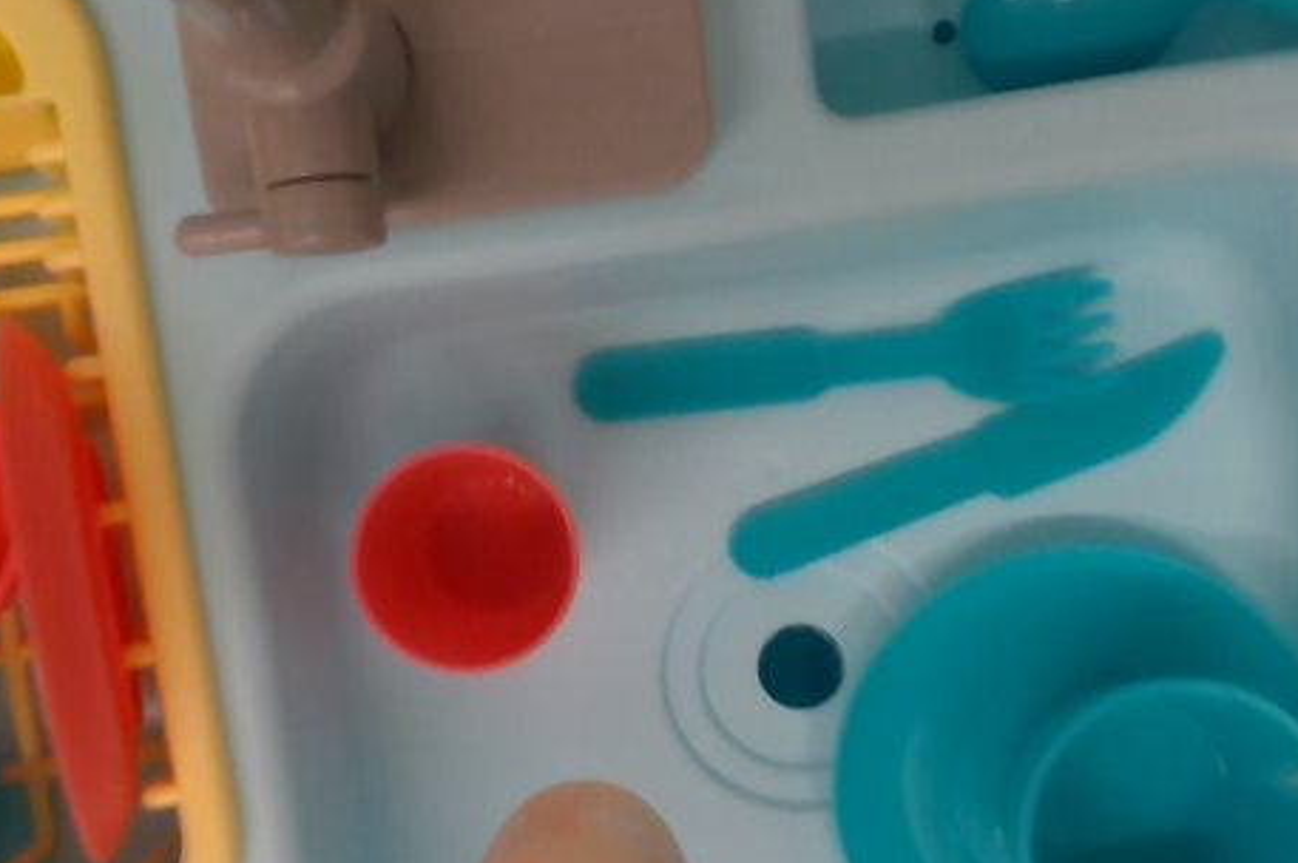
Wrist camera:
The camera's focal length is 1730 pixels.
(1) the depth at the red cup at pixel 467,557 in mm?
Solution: 360 mm
